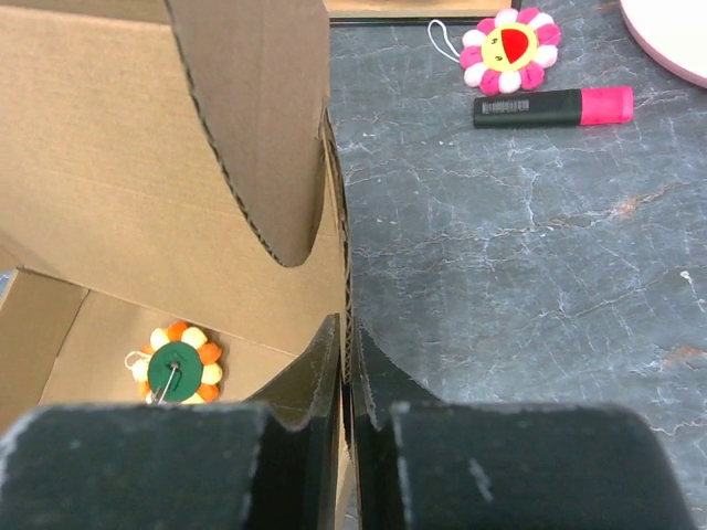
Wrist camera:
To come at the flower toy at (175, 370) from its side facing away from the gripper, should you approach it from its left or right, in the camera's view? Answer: left
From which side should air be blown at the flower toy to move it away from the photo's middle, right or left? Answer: right
